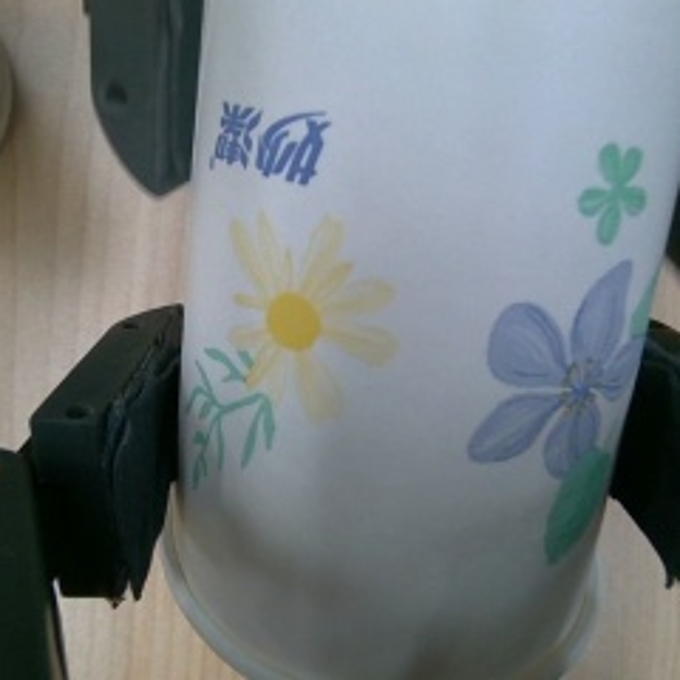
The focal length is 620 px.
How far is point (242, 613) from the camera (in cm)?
6.7
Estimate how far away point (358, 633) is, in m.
0.062
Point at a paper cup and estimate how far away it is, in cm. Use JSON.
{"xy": [443, 140], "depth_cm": 4.9}
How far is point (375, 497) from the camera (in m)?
0.058
